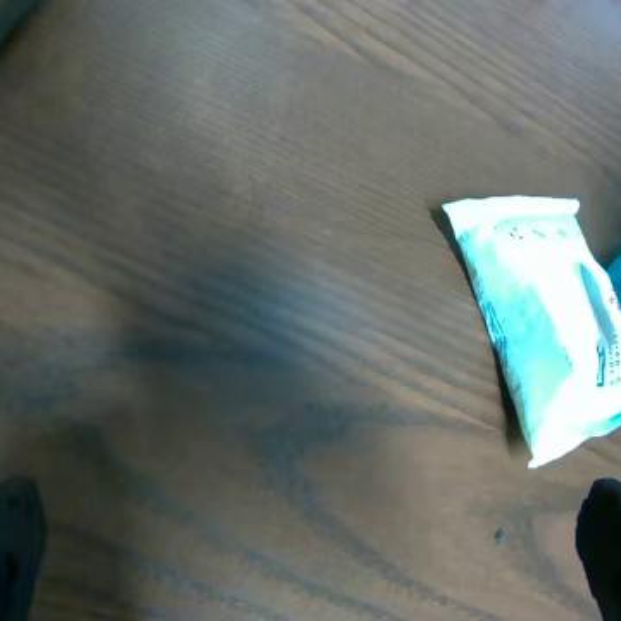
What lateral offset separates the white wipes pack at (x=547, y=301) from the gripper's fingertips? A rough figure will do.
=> Right by 0.10 metres
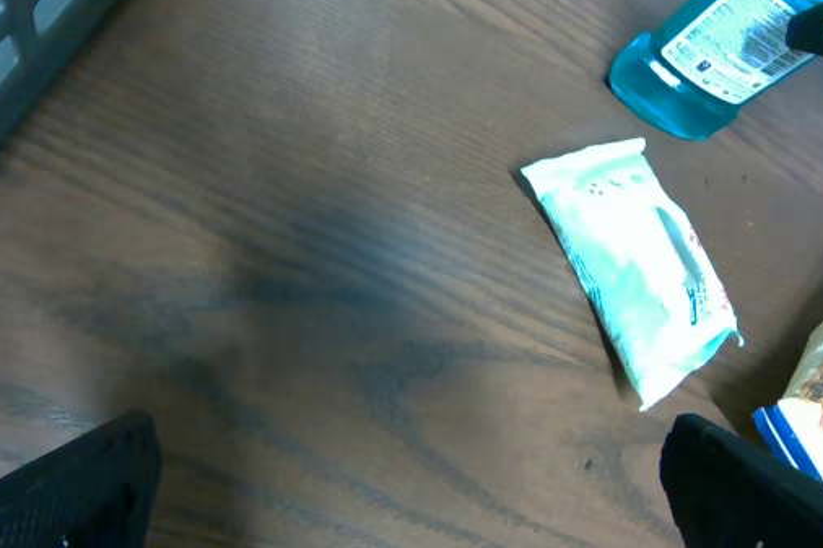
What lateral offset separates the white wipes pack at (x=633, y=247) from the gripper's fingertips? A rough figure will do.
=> Right by 0.10 metres
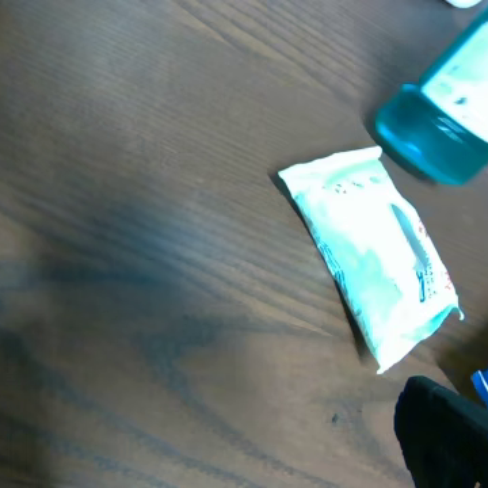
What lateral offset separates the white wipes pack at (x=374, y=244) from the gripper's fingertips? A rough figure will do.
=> Right by 0.11 metres
